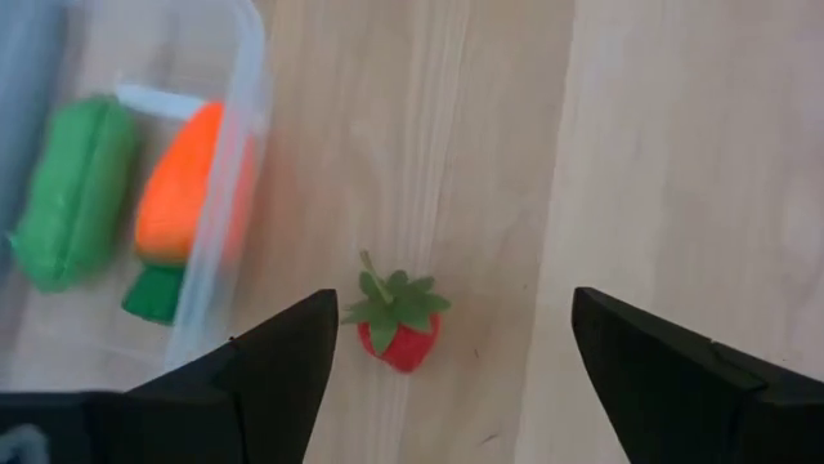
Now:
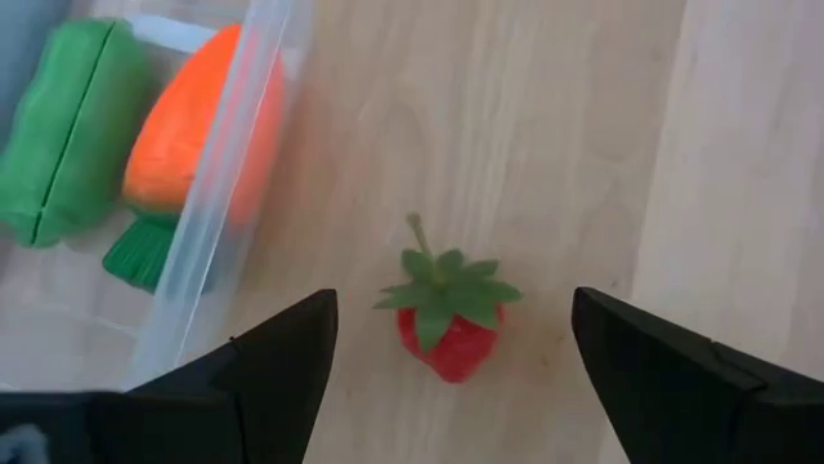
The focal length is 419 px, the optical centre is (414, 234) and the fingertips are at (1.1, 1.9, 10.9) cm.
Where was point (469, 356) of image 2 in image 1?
[414, 354]
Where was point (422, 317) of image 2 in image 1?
[375, 329]
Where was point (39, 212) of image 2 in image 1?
[60, 264]
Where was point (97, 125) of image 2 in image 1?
[100, 188]
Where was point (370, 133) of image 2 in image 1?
[329, 174]
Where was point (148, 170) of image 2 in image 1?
[154, 228]
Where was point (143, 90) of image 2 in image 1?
[135, 153]
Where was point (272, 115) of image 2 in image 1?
[249, 168]
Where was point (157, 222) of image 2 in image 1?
[165, 269]
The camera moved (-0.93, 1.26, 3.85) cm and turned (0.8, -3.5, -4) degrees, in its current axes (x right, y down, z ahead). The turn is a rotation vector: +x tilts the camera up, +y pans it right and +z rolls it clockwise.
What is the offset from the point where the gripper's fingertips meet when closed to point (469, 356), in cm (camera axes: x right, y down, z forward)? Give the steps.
In image 1: (414, 354)
Lens distortion: small
Corrected for the turn = (414, 354) rotated by (-0.8, 3.5, 4) degrees = (431, 361)
Parallax in x = 431 - 469 = -38 px
Pixels from centre = 431 - 414 = 17 px
Depth = (focal length * move right - pixels from centre * move ahead) / parallax = (419 * (-0.93) - 17 * 3.85) / (-38) = (-389.67 - 65.45) / (-38) = -455.12 / (-38) = 12.0 cm
Right of the camera = (x - centre x) * depth / focal length = (469 - 414) * 12.0 / 419 = 1.6 cm
Down from the camera = (y - centre y) * depth / focal length = (356 - 234) * 12.0 / 419 = 3.5 cm
From the fingertips = (right, down, depth) - fingertips = (1.6, 3.5, 12.0) - (1.1, 1.9, 10.9) = (0.5, 1.6, 1.1) cm
Between the fingers? no
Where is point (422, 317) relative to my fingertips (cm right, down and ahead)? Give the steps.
In image 1: (375, 329)
Lens distortion: small
Corrected for the turn = (375, 329) rotated by (-0.8, 3.5, 4) degrees = (394, 333)
Parallax in x = 394 - 422 = -28 px
Pixels from centre = 394 - 414 = -20 px
Depth = (focal length * move right - pixels from centre * move ahead) / parallax = (419 * (-0.93) - (-20) * 3.85) / (-28) = (-389.67 - (-77)) / (-28) = -312.67 / (-28) = 11.2 cm
Right of the camera = (x - centre x) * depth / focal length = (422 - 414) * 11.2 / 419 = 0.2 cm
Down from the camera = (y - centre y) * depth / focal length = (317 - 234) * 11.2 / 419 = 2.2 cm
From the fingertips = (right, down, depth) - fingertips = (0.2, 2.2, 11.2) - (1.1, 1.9, 10.9) = (-0.9, 0.3, 0.3) cm
Between the fingers? yes
